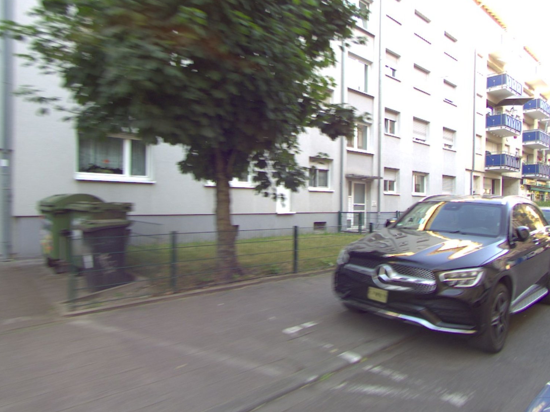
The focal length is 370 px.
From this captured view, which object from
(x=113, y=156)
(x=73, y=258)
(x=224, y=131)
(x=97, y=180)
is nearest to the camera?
(x=73, y=258)

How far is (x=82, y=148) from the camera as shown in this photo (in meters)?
9.28

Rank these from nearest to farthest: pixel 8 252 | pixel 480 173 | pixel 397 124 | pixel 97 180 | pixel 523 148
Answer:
1. pixel 8 252
2. pixel 97 180
3. pixel 397 124
4. pixel 480 173
5. pixel 523 148

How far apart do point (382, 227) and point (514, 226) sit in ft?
5.18

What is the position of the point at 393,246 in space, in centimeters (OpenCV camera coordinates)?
(136, 44, 424)

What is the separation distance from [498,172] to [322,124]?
1099 inches

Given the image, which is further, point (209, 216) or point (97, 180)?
point (209, 216)

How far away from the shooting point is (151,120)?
4.23 metres

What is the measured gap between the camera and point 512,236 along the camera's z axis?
14.9ft

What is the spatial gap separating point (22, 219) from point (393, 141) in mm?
15765

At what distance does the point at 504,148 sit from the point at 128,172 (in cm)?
2965

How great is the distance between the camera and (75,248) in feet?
14.6

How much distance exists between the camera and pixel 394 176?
18795mm

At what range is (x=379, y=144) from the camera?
17.5 meters

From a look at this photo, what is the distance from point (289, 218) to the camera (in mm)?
13660

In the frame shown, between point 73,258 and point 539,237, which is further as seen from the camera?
point 539,237

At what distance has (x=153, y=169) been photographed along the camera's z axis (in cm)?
1006

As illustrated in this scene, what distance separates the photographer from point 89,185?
8961mm

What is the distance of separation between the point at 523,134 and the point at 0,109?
3720 centimetres

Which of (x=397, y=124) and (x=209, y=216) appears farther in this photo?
(x=397, y=124)

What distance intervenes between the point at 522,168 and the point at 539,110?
5504 mm

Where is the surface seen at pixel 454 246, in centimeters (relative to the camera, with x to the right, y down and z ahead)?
(198, 44, 411)

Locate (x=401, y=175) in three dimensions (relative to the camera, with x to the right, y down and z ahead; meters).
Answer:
(6.49, -1.52, 18.91)
